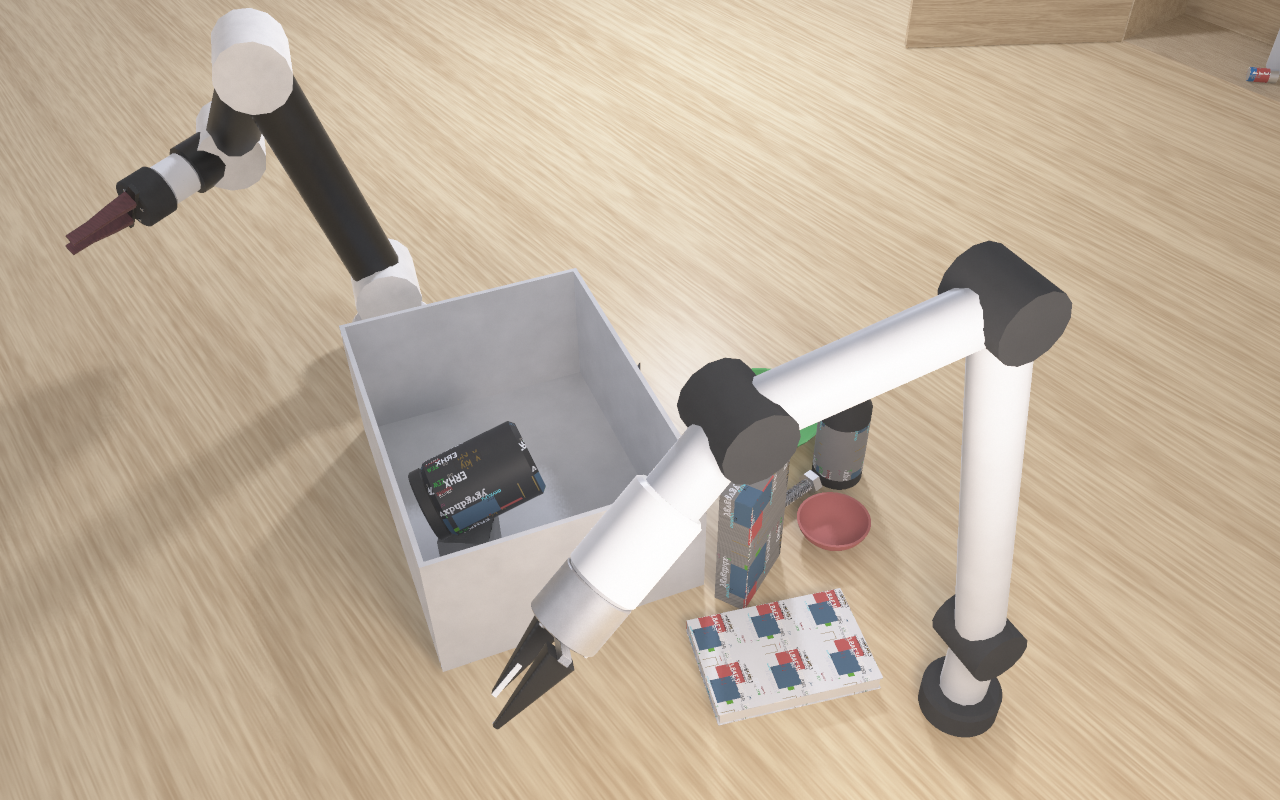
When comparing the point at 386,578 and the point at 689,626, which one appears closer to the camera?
the point at 689,626

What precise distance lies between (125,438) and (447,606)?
598 mm

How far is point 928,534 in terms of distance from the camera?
4.297 ft

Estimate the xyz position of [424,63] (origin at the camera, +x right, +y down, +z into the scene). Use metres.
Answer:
(-0.428, -0.668, 2.236)

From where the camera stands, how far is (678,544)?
74.9cm

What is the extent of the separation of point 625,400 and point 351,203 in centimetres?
42.7

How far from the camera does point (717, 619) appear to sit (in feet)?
3.940

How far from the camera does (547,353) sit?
1.486m

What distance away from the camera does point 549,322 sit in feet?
4.771

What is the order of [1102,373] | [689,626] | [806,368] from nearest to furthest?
1. [806,368]
2. [689,626]
3. [1102,373]

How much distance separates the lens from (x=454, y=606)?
3.675 feet

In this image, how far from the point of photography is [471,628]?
3.780 feet

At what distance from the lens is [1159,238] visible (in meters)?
1.749

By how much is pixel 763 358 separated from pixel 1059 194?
2.165 feet

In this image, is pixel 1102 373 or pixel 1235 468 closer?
pixel 1235 468

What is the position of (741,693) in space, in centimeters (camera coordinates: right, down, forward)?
(10.2, 29.5, 113.3)

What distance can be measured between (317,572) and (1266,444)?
116.7 centimetres
